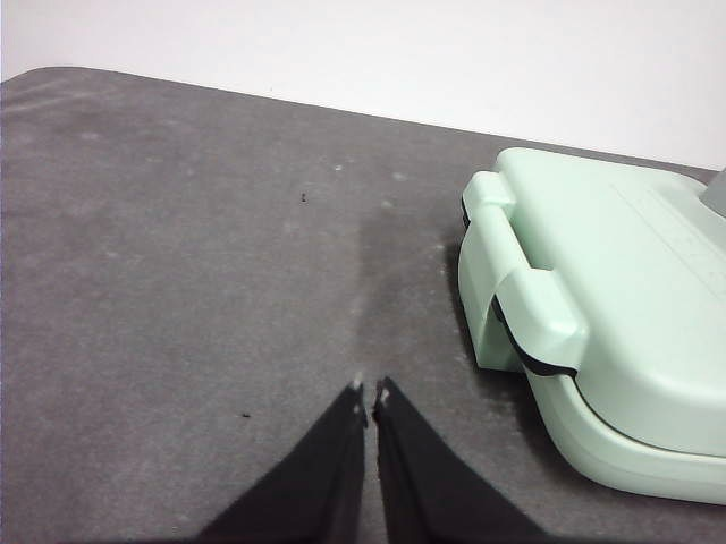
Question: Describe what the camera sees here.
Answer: A mostly bare dark grey surface fills the view, with a plain pale background behind it. On the right sits a rounded pale green object with two raised latch-like parts on its side, partly cut off by the edge of the photo. A dark, blurry shape that looks like the gripper shows at the bottom.

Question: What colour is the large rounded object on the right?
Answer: It is pale mint green.

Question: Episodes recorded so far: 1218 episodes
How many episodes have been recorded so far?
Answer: So far, 1218 episodes have been recorded.

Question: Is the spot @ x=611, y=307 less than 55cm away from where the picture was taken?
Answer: Yes.

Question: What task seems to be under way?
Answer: It isn't clear from this photo, since the gripper isn't visibly holding anything, though it may be about to work with the latched object nearby.

